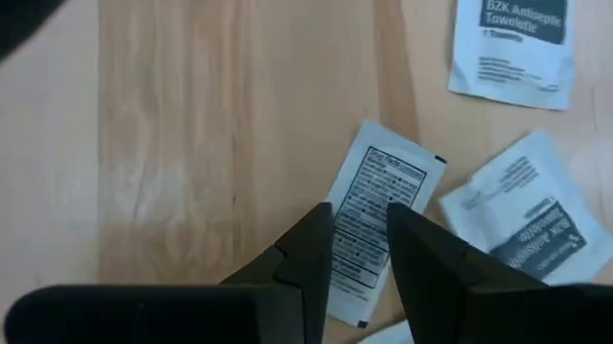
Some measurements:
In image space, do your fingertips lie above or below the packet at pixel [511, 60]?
Below

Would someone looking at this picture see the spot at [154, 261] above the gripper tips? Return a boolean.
False

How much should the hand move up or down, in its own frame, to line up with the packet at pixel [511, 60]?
Up 49 mm

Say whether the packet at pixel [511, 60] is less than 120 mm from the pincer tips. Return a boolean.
True

